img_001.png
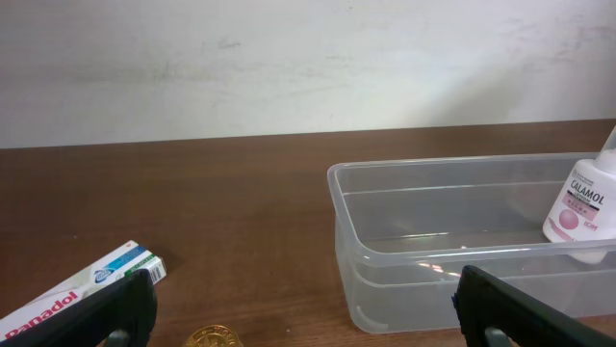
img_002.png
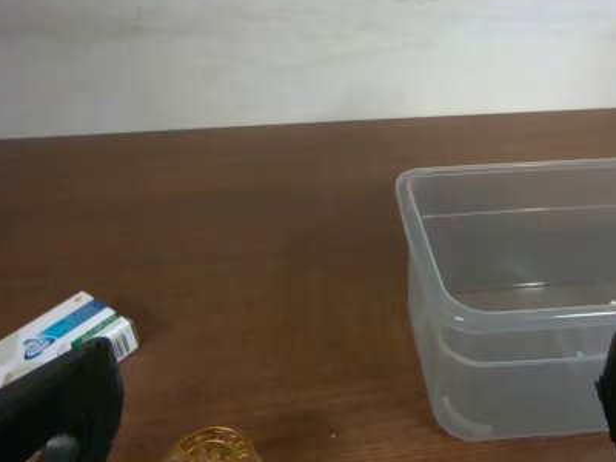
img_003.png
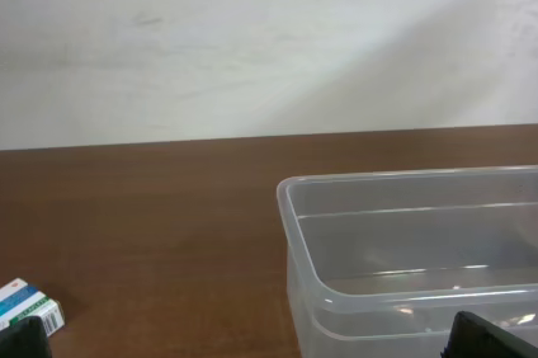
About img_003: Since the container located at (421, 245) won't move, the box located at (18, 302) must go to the right in the image to meet it.
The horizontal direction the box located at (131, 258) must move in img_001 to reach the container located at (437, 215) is right.
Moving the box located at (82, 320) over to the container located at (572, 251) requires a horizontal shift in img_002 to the right.
